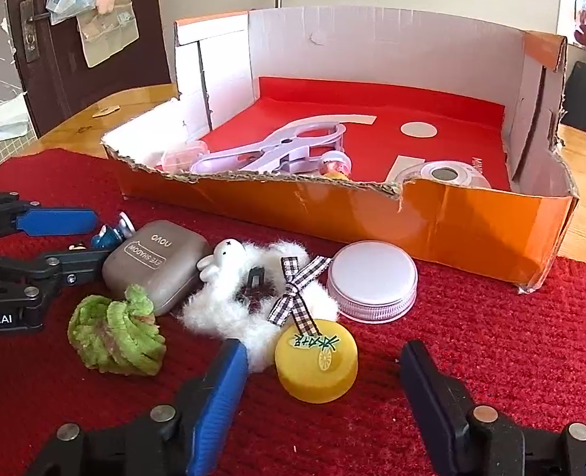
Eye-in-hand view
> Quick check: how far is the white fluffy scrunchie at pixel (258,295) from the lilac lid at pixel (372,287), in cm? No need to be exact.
5 cm
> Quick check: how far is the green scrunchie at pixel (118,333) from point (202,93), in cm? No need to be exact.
25 cm
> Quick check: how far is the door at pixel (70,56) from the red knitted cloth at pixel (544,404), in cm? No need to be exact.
159 cm
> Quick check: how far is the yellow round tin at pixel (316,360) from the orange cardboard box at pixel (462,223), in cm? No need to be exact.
8 cm
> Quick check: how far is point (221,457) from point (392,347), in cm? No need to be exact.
8 cm
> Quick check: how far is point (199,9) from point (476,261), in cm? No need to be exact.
167 cm
